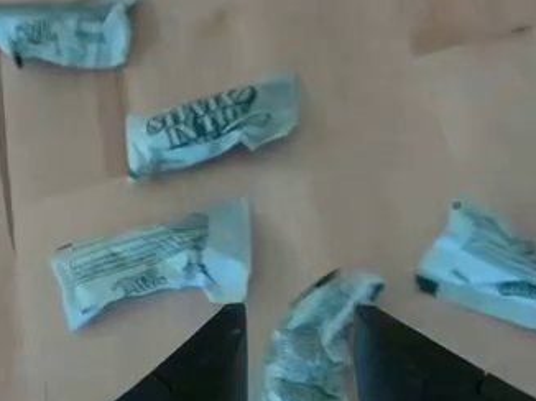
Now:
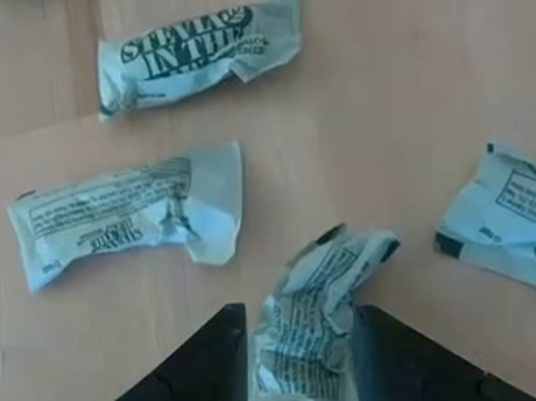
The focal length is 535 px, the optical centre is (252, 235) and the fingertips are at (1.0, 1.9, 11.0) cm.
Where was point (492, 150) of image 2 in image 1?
[459, 207]
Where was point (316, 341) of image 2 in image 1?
[316, 368]
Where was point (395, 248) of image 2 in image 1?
[380, 290]
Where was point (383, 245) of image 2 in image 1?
[371, 287]
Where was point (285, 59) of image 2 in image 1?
[285, 132]
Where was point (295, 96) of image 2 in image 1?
[294, 161]
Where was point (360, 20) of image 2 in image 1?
[348, 96]
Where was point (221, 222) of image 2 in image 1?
[234, 269]
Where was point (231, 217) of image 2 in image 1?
[242, 264]
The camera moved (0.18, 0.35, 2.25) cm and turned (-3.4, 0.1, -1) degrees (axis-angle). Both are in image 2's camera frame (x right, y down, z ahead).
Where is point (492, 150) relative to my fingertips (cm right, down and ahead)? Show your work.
Same point in image 1: (459, 207)
Lens distortion: small
Corrected for the turn = (459, 207) rotated by (3.4, -0.1, 1) degrees = (460, 179)
Parallax in x = 460 − 492 = -32 px
Pixels from centre = 460 − 252 = 208 px
Depth = (focal length × move right − pixels from centre × move ahead) ÷ parallax = (535 × 0.18 − 208 × 2.25) ÷ (-32) = (96.3 − 468) ÷ (-32) = -371.7 ÷ (-32) = 11.6 cm
Right of the camera = (x − centre x) × depth ÷ focal length = (492 − 252) × 11.6 ÷ 535 = 5.2 cm
Down from the camera = (y − centre y) × depth ÷ focal length = (150 − 235) × 11.6 ÷ 535 = -1.8 cm
From the fingertips = (right, down, depth) − fingertips = (5.2, -1.8, 11.6) − (1.0, 1.9, 11.0) = (4.2, -3.7, 0.6) cm
Between the fingers? no
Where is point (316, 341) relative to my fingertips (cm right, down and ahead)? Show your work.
Same point in image 1: (316, 368)
Lens distortion: small
Corrected for the turn = (316, 368) rotated by (3.4, -0.1, 1) degrees = (312, 336)
Parallax in y = 336 − 341 = -5 px, too small to triangulate
Depth by eye ≈ 11.3 cm
Right of the camera = (x − centre x) × depth ÷ focal length = (316 − 252) × 11.3 ÷ 535 = 1.4 cm
Down from the camera = (y − centre y) × depth ÷ focal length = (341 − 235) × 11.3 ÷ 535 = 2.2 cm
From the fingertips = (right, down, depth) − fingertips = (1.4, 2.2, 11.3) − (1.0, 1.9, 11.0) = (0.4, 0.3, 0.3) cm
Between the fingers? yes
